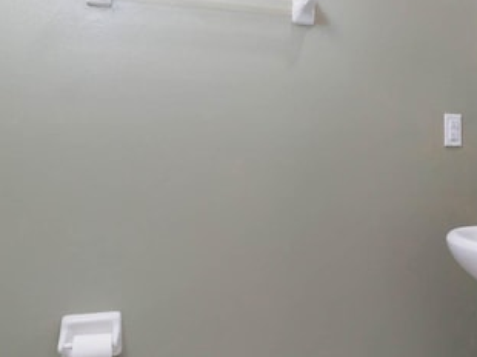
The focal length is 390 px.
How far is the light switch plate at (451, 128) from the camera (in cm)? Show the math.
Endpoints: (452, 113), (453, 147)
Real size ≈ 11.3 cm
Size in the image = √((453 − 452)² + (147 − 113)²) = 34 px
Distance = focal length × real size / size in the image = 390 × 11.3 / 34 = 129.6 cm
